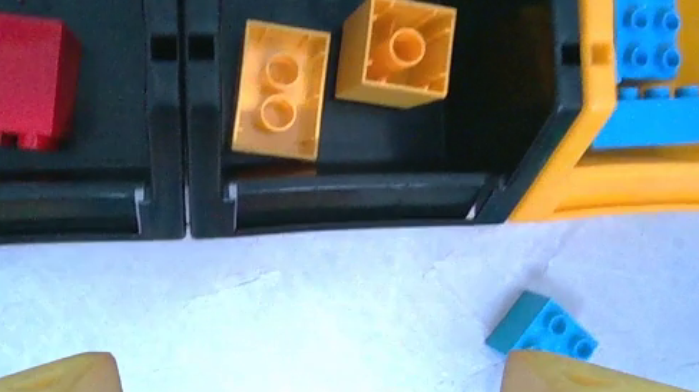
Judging by the picture, is the gripper right of the red lego at (x=16, y=69) or left of it?
Right.
Moving the blue brick at (x=655, y=119) horizontally to reach the red lego at (x=16, y=69): right or left?
Left.
